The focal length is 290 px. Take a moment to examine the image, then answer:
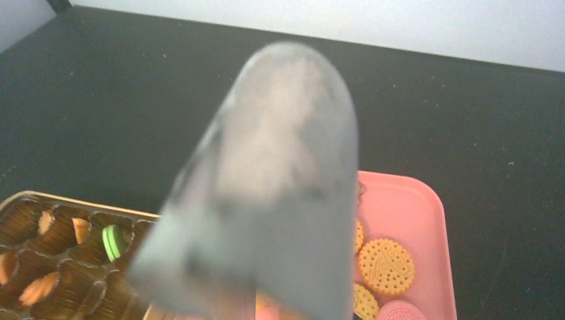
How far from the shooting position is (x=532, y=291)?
0.236 m

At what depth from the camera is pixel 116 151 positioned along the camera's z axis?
0.362 meters

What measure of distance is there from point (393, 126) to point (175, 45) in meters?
0.387

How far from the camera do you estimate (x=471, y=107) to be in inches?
14.22

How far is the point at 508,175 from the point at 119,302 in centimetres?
39.2

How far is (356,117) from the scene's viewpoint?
366mm

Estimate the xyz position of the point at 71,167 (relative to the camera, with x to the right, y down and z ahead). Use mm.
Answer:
(-256, 8, 352)

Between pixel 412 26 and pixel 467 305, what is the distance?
1.242 feet

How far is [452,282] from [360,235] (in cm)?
8.0

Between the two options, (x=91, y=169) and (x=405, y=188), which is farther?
(x=91, y=169)

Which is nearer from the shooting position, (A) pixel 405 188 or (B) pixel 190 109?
(A) pixel 405 188

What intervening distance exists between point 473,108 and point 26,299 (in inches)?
19.51

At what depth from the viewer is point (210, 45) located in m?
0.490

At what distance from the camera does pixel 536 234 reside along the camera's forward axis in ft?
0.863

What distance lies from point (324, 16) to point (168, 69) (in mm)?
266

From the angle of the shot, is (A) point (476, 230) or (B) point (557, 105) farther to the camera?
(B) point (557, 105)

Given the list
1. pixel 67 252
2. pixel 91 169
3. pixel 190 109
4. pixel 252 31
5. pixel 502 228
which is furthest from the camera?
pixel 252 31

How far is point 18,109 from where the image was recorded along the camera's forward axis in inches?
16.86

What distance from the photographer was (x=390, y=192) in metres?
0.296

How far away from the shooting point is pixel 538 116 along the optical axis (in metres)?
0.344

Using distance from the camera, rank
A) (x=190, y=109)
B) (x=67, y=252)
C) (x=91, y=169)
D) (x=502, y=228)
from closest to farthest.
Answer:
(x=67, y=252), (x=502, y=228), (x=91, y=169), (x=190, y=109)

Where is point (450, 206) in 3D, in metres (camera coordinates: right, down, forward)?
(0.171, 0.045, 0.285)

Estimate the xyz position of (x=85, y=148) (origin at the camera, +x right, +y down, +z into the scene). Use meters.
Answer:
(-0.250, -0.016, 0.369)
